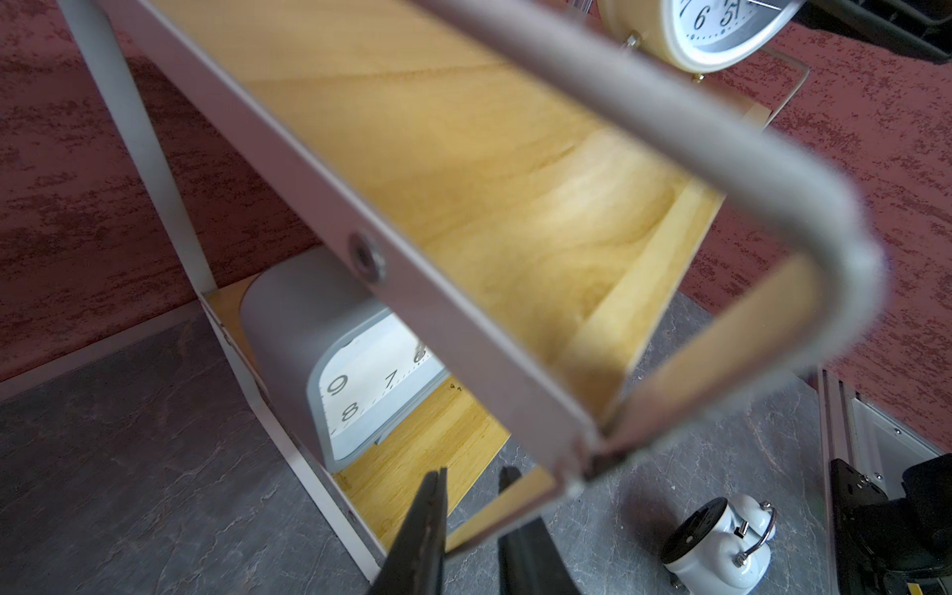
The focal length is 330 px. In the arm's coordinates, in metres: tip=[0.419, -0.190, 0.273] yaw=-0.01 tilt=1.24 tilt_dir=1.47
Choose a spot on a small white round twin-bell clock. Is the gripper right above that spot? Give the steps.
Small white round twin-bell clock: at (702, 35)
Going straight down, the gripper lands at: (472, 484)
Gap right in the picture ≈ 0.084 m
Gap up in the picture ≈ 0.158 m
Picture right, in the arm's axes = (cos(yaw), sin(yaw)) = (cos(-0.01), sin(-0.01)) = (1.000, -0.010)
Picture up, in the arm's axes = (-sin(yaw), cos(yaw)) = (0.010, 1.000)
Move = gap right · picture right + gap up · picture up = 0.084 · (1.000, -0.010) + 0.158 · (0.010, 1.000) = (0.086, 0.157) m
Target = tip + move = (0.419, -0.190) + (0.086, 0.157) = (0.505, -0.033) m
Distance to move = √(0.086² + 0.157²) = 0.179 m
Lined up (within 0.02 m)? 0.179 ≥ 0.02, so no
